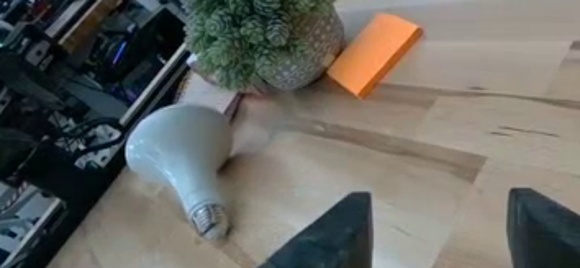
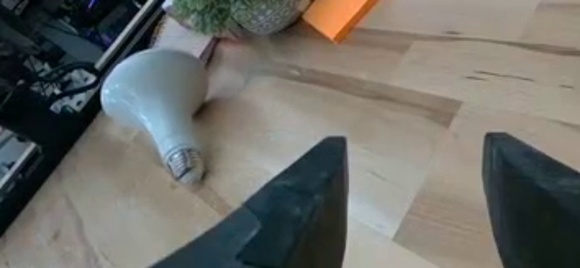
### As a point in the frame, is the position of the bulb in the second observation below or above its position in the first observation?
above

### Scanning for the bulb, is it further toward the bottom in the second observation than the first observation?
no

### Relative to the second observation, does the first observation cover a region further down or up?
up

